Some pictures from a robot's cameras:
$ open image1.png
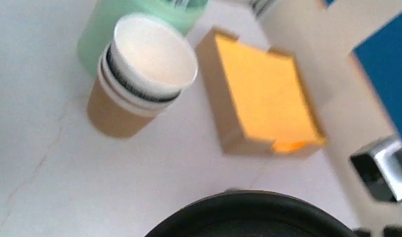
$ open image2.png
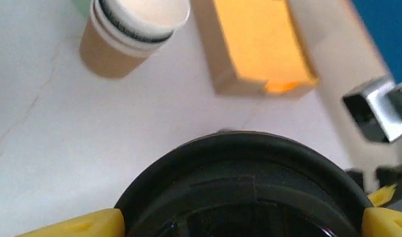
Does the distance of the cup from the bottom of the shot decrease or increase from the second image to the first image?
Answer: Decrease
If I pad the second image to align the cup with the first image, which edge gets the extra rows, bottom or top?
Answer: Top
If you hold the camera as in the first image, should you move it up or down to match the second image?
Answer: Down
